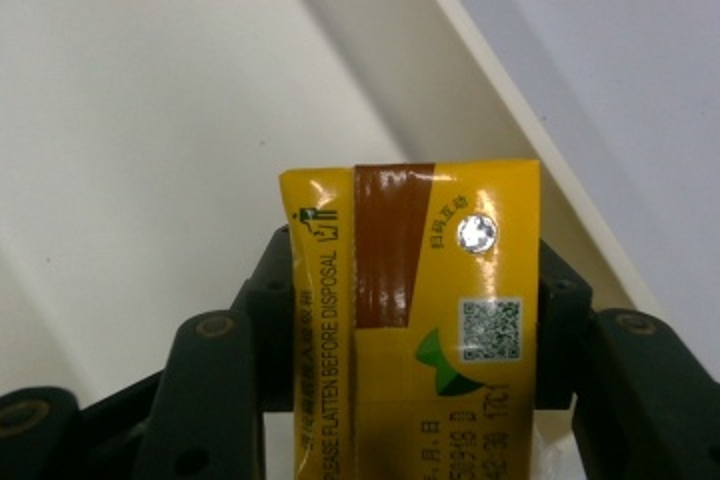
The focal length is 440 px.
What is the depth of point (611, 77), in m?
0.182
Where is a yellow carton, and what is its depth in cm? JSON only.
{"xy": [415, 361], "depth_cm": 7.5}
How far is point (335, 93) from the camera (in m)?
0.185
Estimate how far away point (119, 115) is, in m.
0.189
